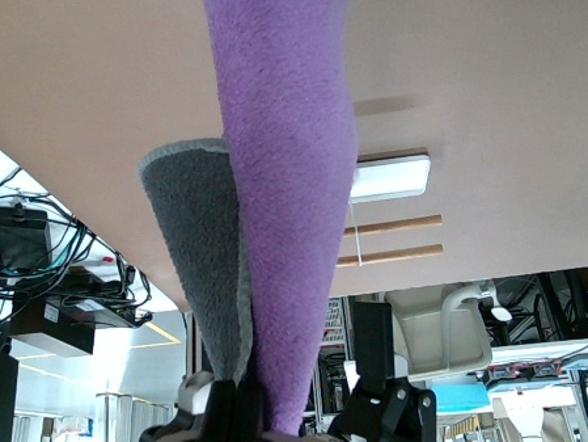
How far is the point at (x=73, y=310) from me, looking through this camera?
approximately 1191 mm
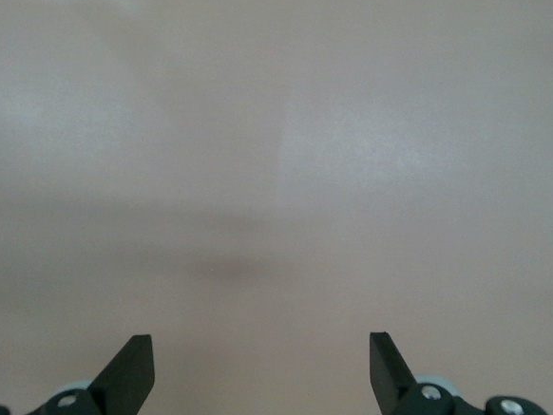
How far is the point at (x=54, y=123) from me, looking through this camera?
approximately 648 mm
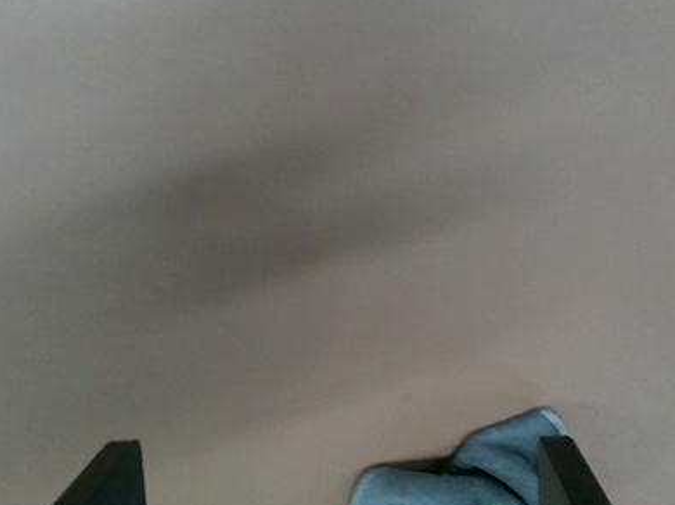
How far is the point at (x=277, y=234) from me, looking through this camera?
approximately 380 mm
